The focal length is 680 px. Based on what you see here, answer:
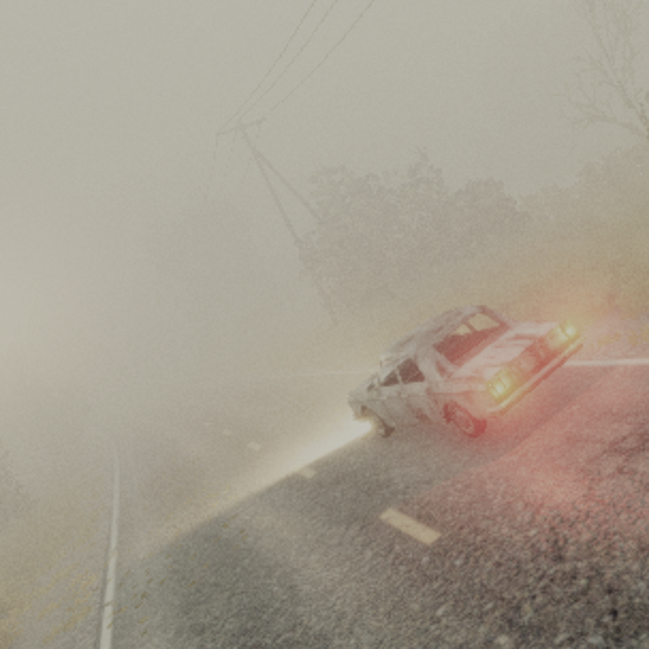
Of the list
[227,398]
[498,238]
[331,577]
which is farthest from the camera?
[227,398]

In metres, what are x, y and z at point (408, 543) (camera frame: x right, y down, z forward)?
(0.92, 2.21, 7.43)

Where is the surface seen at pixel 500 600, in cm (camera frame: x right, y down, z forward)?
(139, 210, 553)

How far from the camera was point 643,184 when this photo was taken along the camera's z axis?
72.1ft

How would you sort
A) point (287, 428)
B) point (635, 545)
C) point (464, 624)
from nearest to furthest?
point (635, 545) → point (464, 624) → point (287, 428)

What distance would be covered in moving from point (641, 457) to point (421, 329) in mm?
4267

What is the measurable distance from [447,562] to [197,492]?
10548 mm

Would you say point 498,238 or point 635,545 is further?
point 498,238

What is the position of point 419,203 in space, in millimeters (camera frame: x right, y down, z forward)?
(4395, -5561, 30333)

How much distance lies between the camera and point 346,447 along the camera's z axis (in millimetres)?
12442

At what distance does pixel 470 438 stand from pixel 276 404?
13283 mm

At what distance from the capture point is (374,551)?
7.75 m

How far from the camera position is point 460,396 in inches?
346

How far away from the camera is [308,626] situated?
7.12 m

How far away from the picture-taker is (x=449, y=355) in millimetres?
10383

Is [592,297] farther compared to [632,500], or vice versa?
[592,297]

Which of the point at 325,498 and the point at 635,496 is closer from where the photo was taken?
the point at 635,496

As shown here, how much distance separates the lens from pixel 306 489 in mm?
11407

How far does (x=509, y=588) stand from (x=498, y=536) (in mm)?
853

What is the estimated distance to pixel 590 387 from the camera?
864 cm
